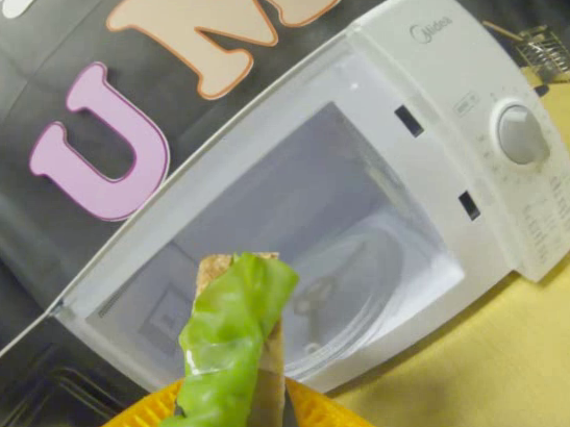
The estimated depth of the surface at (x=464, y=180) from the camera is 19.4 cm.
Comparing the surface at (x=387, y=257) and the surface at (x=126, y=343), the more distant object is the surface at (x=387, y=257).
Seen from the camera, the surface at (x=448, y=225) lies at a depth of 21.6 cm.
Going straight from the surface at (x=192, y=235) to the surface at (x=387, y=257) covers 29.9 cm.
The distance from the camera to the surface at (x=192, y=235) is 50.2 cm.
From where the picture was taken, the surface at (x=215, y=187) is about 20.5 cm away.
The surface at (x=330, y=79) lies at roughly 18.4 cm from the camera.
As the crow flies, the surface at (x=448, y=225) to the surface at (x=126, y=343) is 26.6 cm.
